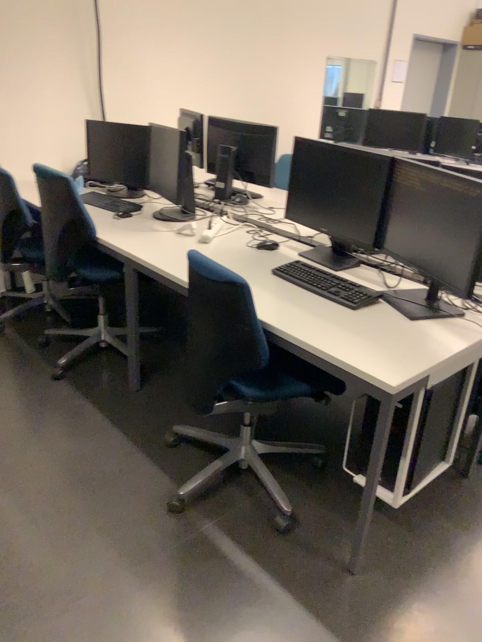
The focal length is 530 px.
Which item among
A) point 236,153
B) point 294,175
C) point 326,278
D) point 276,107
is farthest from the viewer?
point 276,107

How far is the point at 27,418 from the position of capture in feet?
7.86

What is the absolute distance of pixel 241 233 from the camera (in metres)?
2.73

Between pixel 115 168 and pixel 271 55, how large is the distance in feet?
6.43

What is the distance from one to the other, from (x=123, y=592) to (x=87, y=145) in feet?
9.59

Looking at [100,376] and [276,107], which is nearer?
[100,376]

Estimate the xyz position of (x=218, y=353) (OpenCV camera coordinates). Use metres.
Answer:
(-0.07, 0.13, 1.74)

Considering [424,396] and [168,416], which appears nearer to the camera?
[424,396]

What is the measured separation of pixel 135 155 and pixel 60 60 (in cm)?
84

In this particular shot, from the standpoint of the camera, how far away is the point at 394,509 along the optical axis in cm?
201

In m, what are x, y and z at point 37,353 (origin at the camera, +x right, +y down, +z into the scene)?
(-1.11, 0.22, 2.92)

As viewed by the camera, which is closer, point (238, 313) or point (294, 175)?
point (238, 313)

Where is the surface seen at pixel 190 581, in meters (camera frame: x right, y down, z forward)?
(-0.16, 0.85, 1.68)

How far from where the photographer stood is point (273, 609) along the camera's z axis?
1.61 m

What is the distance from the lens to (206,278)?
166 cm

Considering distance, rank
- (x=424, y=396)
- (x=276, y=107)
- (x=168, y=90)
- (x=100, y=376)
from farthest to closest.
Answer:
(x=276, y=107) → (x=168, y=90) → (x=100, y=376) → (x=424, y=396)

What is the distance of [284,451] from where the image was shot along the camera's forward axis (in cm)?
216

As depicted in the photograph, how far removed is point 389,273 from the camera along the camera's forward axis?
2303 mm

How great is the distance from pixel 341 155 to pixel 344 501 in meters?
1.38

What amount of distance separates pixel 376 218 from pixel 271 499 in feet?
3.77

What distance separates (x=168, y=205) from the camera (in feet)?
10.4

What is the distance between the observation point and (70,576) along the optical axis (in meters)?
1.67

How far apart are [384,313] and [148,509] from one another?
1.11m
